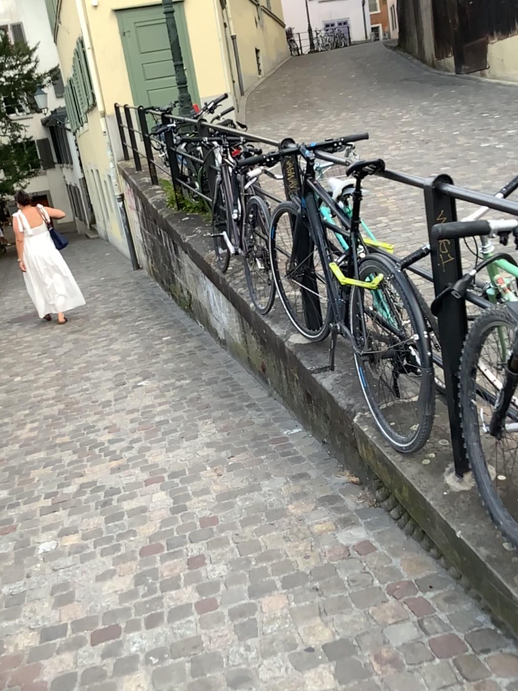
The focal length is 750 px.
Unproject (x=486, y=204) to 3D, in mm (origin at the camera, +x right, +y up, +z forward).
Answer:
(530, 328, 1738)

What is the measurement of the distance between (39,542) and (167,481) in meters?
0.66

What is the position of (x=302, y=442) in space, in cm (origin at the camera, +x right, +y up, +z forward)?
(22, -49, 384)

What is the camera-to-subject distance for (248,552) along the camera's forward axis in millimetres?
2856

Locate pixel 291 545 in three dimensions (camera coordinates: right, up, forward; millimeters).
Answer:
(122, -744, 2844)

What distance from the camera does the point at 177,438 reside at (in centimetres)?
422

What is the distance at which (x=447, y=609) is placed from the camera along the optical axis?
2.31 m

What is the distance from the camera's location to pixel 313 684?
2.11 metres

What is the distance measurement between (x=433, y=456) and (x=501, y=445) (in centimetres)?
26

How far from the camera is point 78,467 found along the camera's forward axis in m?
4.10

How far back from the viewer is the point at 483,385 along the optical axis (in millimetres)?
2267

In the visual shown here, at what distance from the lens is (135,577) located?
2844mm

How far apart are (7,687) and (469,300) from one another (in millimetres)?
1840

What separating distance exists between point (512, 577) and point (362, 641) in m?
0.48

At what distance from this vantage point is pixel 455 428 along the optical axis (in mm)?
2381

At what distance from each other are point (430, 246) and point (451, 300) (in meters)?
0.18

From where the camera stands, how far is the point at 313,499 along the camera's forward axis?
3185mm
